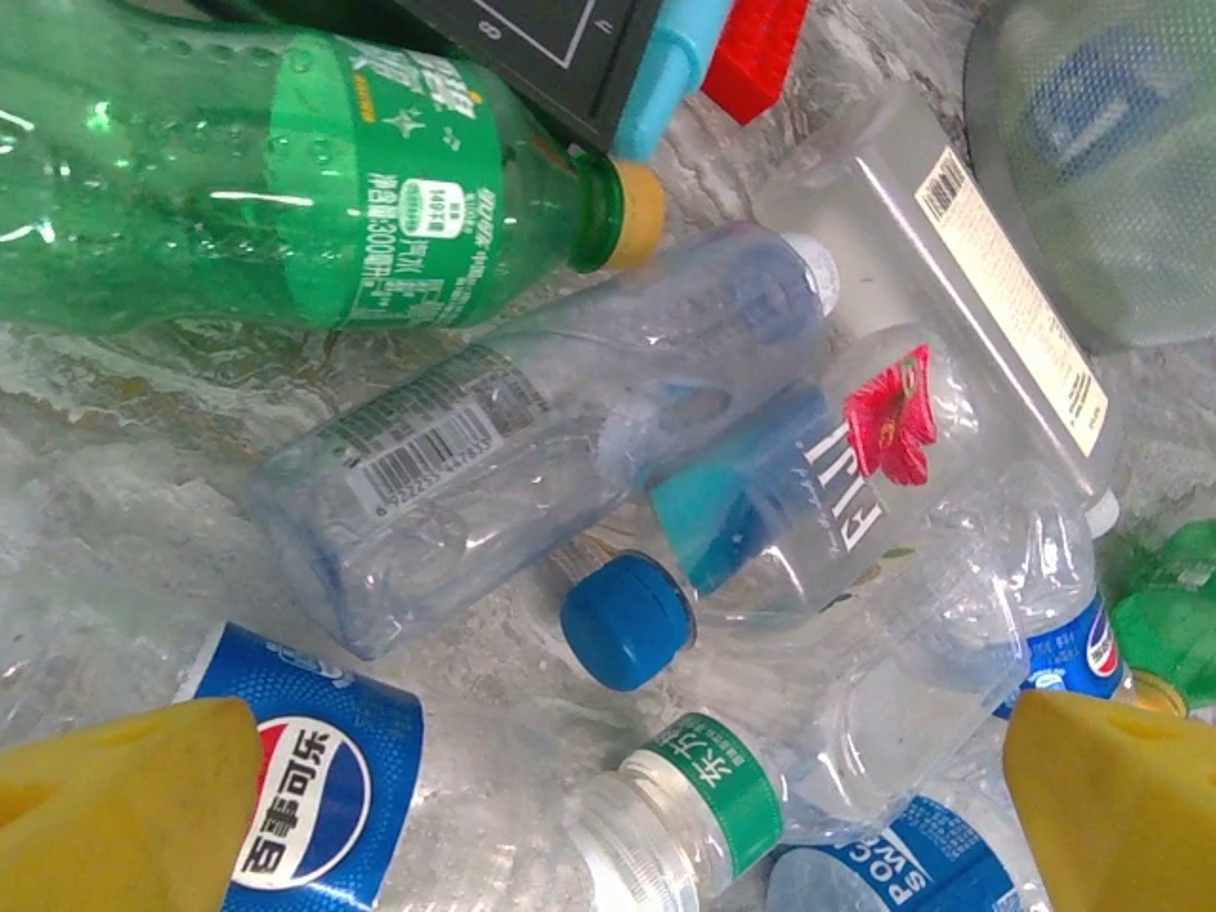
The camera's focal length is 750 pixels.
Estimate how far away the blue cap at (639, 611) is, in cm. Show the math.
True size ~ 3.2 cm
Edge pixels: (578, 658), (675, 585)
Size in the image = sqrt((675 - 578)**2 + (658 - 585)**2) = 121 px
Depth = focal length * true size / size in the image = 750 * 3.2 / 121 = 19.8 cm
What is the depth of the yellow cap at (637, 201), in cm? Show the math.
True size ~ 2.6 cm
Edge pixels: (633, 264), (640, 166)
Size in the image = sqrt((640 - 633)**2 + (264 - 166)**2) = 98 px
Depth = focal length * true size / size in the image = 750 * 2.6 / 98 = 19.9 cm
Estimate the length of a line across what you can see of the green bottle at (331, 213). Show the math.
True size ~ 5.6 cm
Edge pixels: (331, 37), (331, 327)
Size in the image = 327 - 37 = 290 px
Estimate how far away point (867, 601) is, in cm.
21.8
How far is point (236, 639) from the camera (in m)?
0.136
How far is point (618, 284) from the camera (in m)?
0.193
